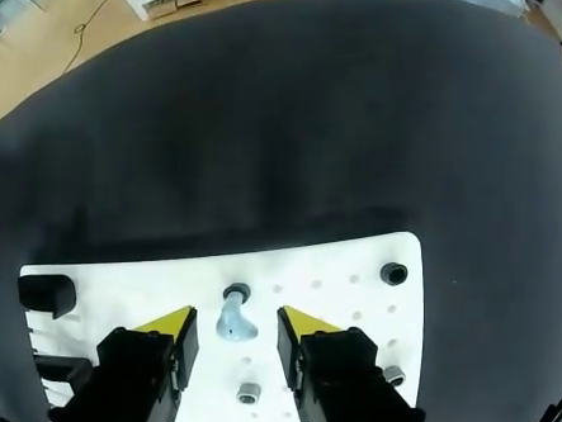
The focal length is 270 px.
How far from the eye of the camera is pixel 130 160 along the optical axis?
6.14 inches

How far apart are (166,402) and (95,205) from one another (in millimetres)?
147

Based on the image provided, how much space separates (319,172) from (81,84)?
0.218 metres

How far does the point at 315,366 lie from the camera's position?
0.072 meters

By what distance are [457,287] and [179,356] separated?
0.152 m

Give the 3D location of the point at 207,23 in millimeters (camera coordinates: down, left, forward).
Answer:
(-148, 52, 167)

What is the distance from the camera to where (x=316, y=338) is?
0.275 ft

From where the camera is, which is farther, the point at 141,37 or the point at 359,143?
the point at 141,37

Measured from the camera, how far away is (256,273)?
13.5cm

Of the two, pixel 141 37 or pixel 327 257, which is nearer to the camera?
pixel 327 257

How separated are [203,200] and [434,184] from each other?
0.136 m

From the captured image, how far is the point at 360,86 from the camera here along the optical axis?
0.494ft

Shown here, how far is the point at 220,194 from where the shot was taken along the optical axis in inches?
5.85

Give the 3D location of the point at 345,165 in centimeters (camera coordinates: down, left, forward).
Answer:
(-2.5, -3.6, 14.6)

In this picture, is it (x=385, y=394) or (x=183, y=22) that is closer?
(x=385, y=394)

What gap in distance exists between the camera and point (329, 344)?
0.082 m

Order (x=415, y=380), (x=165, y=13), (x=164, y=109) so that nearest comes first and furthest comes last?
(x=415, y=380) < (x=164, y=109) < (x=165, y=13)

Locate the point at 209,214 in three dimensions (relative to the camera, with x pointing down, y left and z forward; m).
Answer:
(0.002, 0.040, 0.148)

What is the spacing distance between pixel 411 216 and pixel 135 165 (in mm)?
173

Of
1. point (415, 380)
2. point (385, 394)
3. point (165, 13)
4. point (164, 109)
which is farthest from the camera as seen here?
point (165, 13)

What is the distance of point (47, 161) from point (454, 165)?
0.310m

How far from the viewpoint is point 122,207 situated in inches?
6.00

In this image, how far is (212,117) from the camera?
15.5 centimetres
